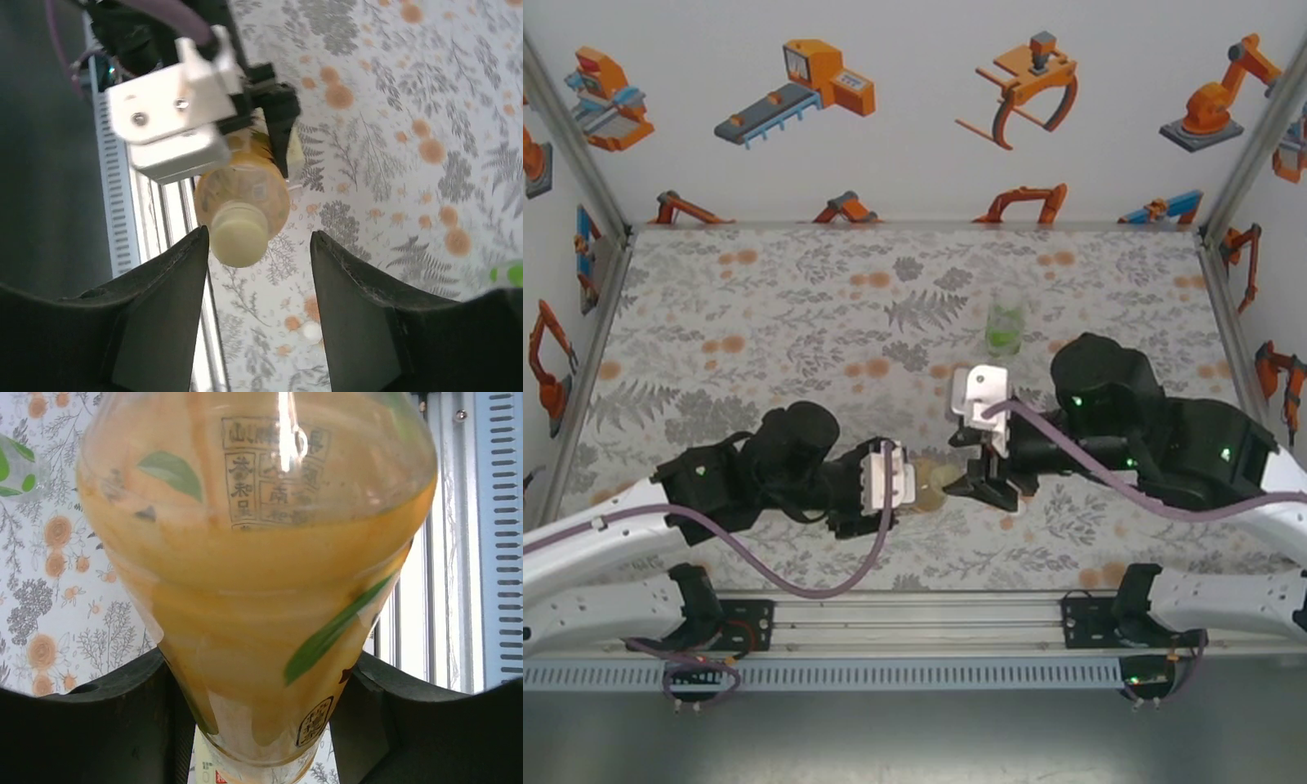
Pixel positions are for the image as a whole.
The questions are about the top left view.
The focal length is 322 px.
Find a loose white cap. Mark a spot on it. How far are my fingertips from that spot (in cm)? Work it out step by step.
Where the fingertips would meet: at (259, 236), depth ~ 14.9 cm
Loose white cap: at (311, 330), depth ~ 44.4 cm
Forward = object depth - fingertip depth = 44.4 - 14.9 = 29.5 cm
Right of the fingertips ~ 6.8 cm
Down from the fingertips ~ 16.9 cm
Distance = sqrt(forward**2 + right**2 + down**2) = sqrt(29.5**2 + 6.8**2 + 16.9**2) = 34.7 cm
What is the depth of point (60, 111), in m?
0.500
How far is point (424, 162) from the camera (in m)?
0.509
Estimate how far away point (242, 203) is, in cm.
17.2
